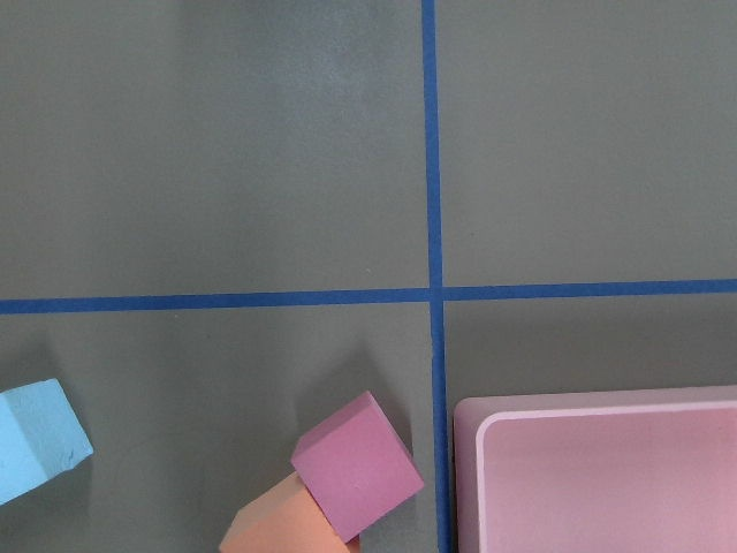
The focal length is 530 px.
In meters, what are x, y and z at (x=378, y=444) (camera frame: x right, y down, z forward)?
(0.006, 0.099, 0.309)

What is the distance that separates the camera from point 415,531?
1.249 feet

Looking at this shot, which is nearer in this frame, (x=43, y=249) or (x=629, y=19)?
(x=43, y=249)

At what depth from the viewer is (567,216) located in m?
0.400

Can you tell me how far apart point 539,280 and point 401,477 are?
18.0 cm

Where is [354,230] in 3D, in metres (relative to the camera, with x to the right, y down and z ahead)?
(-0.011, -0.032, 0.389)

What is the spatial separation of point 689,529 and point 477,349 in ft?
0.681

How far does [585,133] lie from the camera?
1.328 ft

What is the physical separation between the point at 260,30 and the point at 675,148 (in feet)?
1.075

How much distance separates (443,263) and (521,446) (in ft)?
0.474

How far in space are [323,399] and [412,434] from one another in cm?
7.0

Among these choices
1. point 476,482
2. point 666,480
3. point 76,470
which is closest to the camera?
point 476,482

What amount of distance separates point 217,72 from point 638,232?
33.7cm

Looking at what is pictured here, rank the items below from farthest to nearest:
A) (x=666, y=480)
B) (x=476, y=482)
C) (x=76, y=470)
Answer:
(x=666, y=480) > (x=76, y=470) > (x=476, y=482)

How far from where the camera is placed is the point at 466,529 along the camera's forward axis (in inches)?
13.51

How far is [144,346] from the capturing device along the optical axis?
375mm

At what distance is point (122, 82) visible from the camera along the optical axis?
0.384 metres

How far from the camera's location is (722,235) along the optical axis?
0.408 m

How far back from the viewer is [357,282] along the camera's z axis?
0.387 m

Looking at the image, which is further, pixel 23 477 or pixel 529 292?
pixel 529 292

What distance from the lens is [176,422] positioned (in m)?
0.374

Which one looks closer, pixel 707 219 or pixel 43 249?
pixel 43 249

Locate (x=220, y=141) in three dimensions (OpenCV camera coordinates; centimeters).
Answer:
(-10.8, -9.7, 38.6)
